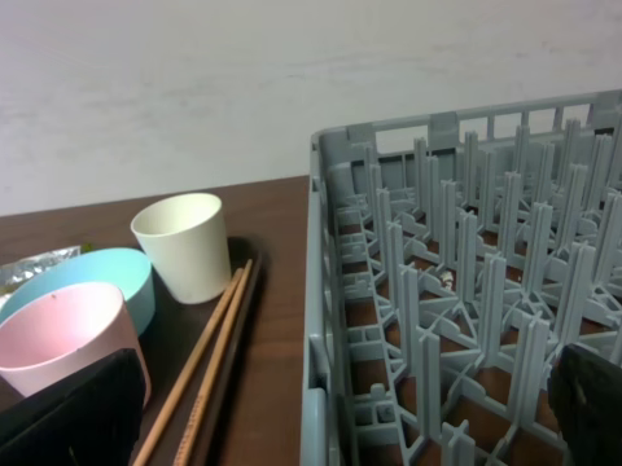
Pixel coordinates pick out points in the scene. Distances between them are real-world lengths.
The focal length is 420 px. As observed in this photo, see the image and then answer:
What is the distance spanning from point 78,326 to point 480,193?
400 mm

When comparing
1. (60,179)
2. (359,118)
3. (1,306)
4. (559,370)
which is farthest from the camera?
(60,179)

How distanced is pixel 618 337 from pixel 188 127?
1.757ft

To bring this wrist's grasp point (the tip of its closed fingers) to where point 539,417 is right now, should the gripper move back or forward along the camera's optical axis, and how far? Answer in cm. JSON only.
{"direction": "forward", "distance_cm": 14.1}

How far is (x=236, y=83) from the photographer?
55.2 cm

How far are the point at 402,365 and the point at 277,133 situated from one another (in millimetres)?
392

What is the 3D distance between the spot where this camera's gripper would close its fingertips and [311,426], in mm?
73

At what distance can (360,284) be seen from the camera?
0.37 m

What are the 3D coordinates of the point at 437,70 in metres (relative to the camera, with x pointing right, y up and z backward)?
(0.164, 0.210, -0.531)

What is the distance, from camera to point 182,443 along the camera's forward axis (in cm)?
26.6

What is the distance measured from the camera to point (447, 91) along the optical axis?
1.782 ft

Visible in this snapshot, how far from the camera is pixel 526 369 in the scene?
8.81 inches

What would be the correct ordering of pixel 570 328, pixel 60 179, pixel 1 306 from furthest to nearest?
pixel 60 179, pixel 1 306, pixel 570 328

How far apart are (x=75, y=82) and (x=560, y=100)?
1.928ft

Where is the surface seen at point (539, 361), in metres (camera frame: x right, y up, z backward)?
(0.124, -0.070, -0.219)

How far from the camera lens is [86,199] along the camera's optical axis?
2.132 ft

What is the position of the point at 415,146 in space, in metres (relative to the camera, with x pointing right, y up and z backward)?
(0.117, 0.096, -0.463)

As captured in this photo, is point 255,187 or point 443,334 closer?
point 443,334

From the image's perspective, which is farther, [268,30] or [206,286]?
[268,30]

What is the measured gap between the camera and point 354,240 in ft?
1.42

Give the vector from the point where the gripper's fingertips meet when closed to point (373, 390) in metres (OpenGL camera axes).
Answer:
(0.034, -0.067, -0.175)

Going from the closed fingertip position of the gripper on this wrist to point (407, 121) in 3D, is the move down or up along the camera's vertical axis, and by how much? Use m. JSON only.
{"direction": "up", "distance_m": 0.159}

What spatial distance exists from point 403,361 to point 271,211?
298 mm

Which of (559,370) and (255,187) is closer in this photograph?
(559,370)

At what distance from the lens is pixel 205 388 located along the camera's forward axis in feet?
0.97

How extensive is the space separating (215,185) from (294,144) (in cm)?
13.4

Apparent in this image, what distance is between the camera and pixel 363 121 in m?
0.57
